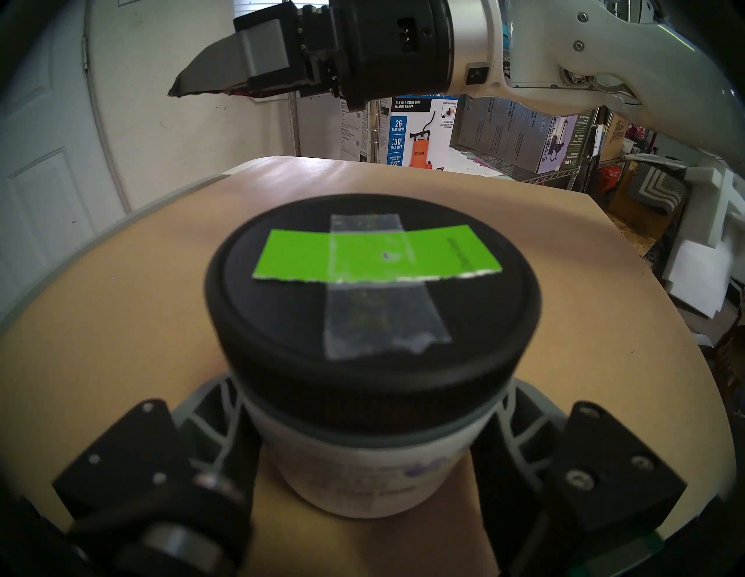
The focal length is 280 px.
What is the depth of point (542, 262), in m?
0.21
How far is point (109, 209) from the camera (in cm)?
71.7
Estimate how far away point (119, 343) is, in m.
0.13
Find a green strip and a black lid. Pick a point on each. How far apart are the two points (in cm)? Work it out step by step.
Green strip: pixel (433, 253), depth ≈ 6.8 cm
Black lid: pixel (267, 321), depth ≈ 5.0 cm
Gap across the image ≈ 3.7 cm
Depth gap = 6.8 − 5.0 = 1.8 cm
Distance = √(gap across the image² + depth gap²) = √(3.7² + 1.8²) = 4.1 cm
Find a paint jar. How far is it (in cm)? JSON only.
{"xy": [371, 383], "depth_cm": 4.3}
